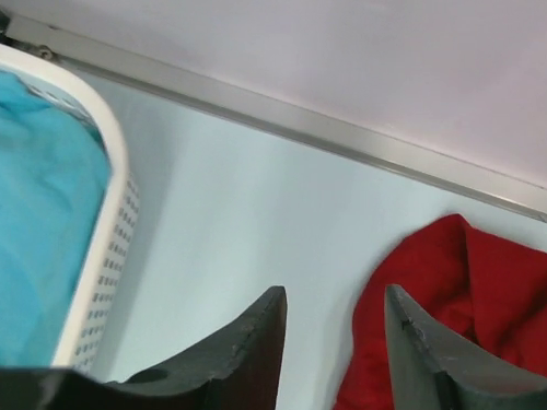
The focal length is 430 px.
Input: Suppose a fan blew on the red cloth at (505, 294) from the side that faces the centre of the picture. Which way would it get pushed, left or right?
Output: right
Input: If the hand sits mid-frame, which side of it, left or right, has more room to spare because of the red cloth at (505, 294)?
Output: left
